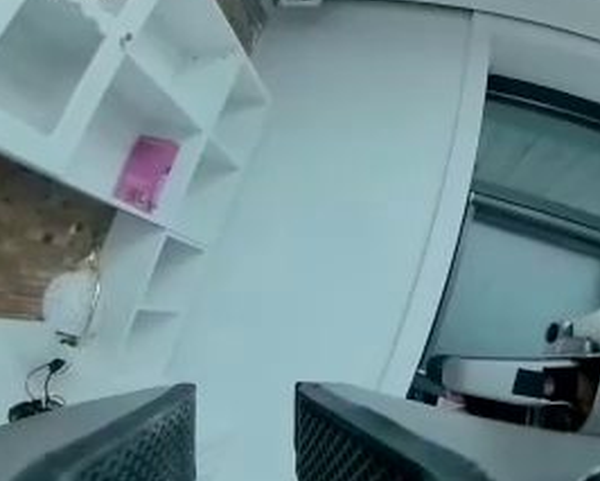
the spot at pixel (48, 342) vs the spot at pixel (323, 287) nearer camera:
the spot at pixel (48, 342)
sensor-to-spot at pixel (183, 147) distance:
1.004 m
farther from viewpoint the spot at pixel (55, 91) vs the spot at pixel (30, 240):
the spot at pixel (30, 240)
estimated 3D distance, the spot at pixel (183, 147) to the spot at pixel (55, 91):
0.508 m
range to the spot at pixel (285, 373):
1.210 m
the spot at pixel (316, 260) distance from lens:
1.301 m
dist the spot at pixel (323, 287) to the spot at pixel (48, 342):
0.965 m
